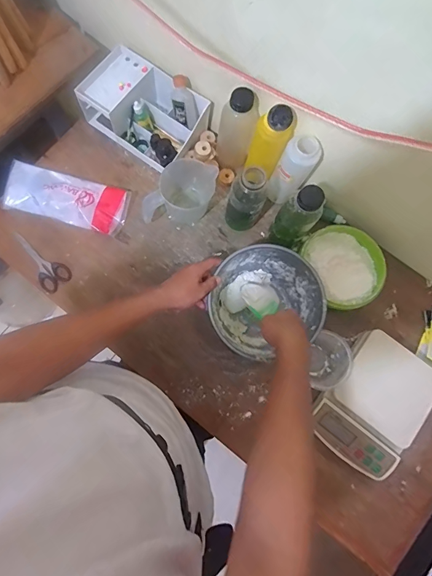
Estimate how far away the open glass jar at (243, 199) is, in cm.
66.8
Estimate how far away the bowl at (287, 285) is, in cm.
67.1
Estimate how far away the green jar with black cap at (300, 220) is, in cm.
66.2
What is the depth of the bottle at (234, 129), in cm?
69.3
